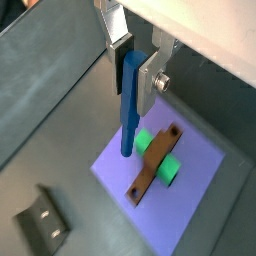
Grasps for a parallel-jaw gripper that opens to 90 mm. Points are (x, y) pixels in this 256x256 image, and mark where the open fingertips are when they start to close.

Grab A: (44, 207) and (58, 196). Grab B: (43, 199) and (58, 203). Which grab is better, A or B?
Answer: A

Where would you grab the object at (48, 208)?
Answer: [[45, 216], [60, 194]]

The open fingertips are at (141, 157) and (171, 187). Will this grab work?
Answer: Yes

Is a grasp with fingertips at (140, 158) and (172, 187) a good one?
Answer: Yes

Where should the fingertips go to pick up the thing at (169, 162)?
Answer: [[138, 157], [157, 179]]

